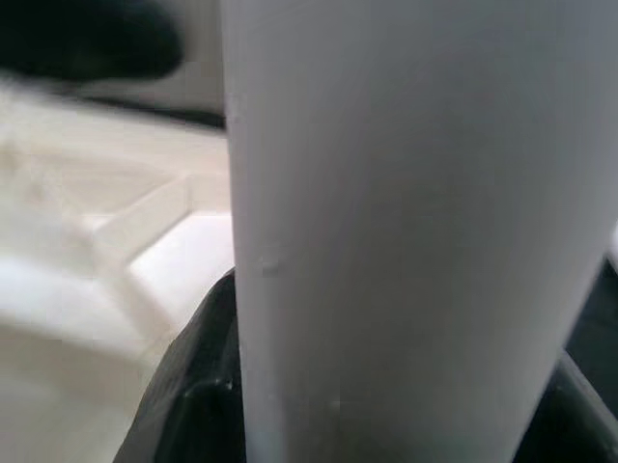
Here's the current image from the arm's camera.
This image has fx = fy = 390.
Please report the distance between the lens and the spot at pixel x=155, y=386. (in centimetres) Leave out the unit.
6.1
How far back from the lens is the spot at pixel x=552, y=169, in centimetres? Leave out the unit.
4.7
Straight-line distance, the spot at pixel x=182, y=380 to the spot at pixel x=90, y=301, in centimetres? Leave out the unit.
19.6
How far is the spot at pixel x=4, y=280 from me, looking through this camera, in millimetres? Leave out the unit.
222
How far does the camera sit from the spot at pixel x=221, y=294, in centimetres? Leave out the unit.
7.1
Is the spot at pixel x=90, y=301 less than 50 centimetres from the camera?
Yep.
